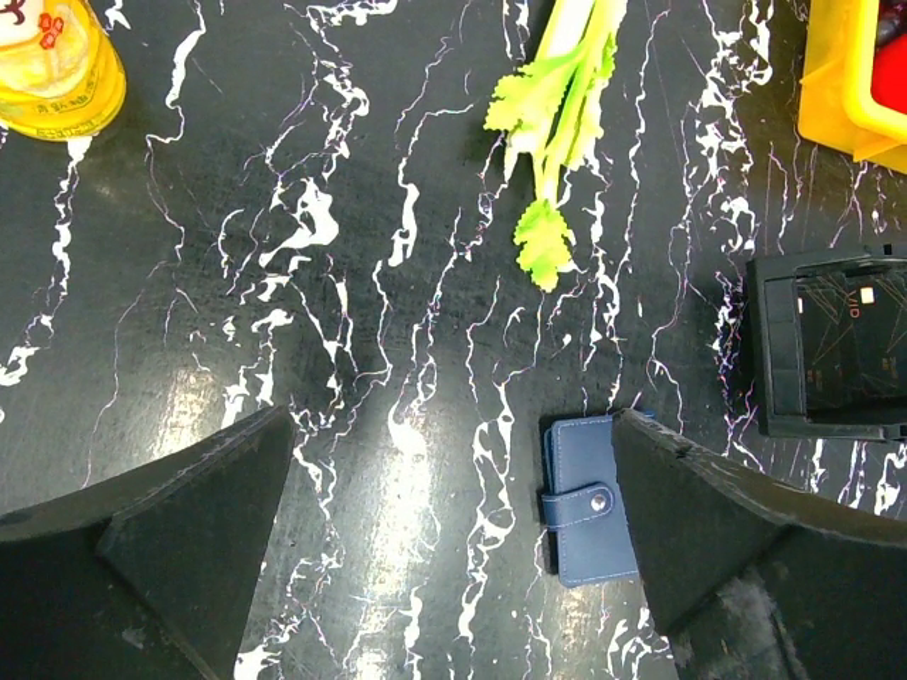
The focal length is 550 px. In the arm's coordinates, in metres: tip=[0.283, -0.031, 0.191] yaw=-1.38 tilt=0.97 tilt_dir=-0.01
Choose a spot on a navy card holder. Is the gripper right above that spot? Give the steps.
Navy card holder: at (581, 503)
Going straight down, the gripper lands at: (364, 401)
Error right in the picture ≈ 0.131 m
Error up in the picture ≈ -0.062 m
Picture right, in the arm's axes = (cos(yaw), sin(yaw)) = (cos(-1.38), sin(-1.38)) = (0.190, -0.982)
Picture up, in the arm's axes = (-sin(yaw), cos(yaw)) = (0.982, 0.190)
Move = error right * picture right + error up * picture up = 0.131 * (0.190, -0.982) + (-0.062) * (0.982, 0.190) = (-0.036, -0.140) m
Target = tip + move = (0.283, -0.031) + (-0.036, -0.140) = (0.247, -0.171) m
Length of the move = sqrt((-0.036)^2 + (-0.140)^2) = 0.145 m
Lined up (within 0.02 m)? 0.145 >= 0.02, so no
